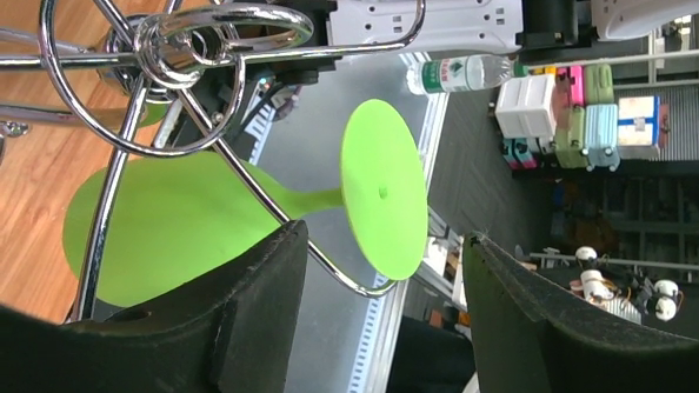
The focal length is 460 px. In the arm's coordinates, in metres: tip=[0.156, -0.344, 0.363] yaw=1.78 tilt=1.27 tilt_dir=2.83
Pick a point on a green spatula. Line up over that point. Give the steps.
Green spatula: at (186, 215)
Where the gripper would land: (178, 226)
Offset right in the image ≈ 0.003 m
Offset up in the image ≈ 0.004 m
Image right, in the arm's axes = (cos(yaw), sin(yaw)) = (cos(1.78), sin(1.78)) = (-0.208, 0.978)
Image up, in the arm's axes = (-sin(yaw), cos(yaw)) = (-0.978, -0.208)
Move = offset right · image right + offset up · image up = 0.003 · (-0.208, 0.978) + 0.004 · (-0.978, -0.208) = (-0.005, 0.002) m
Goal = tip + move = (0.156, -0.344) + (-0.005, 0.002) = (0.151, -0.342) m
Distance to move = √((-0.005)² + 0.002²) = 0.005 m
Already lined up (within 0.02 m)? 0.005 < 0.02, so yes
